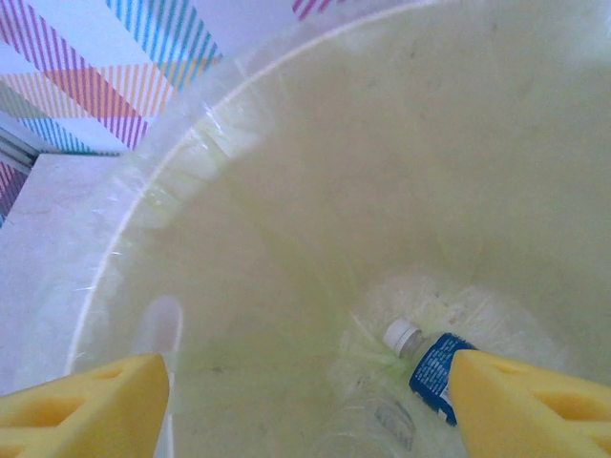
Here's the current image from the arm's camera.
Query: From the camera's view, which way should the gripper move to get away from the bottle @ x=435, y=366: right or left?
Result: left
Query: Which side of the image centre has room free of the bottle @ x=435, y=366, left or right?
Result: left
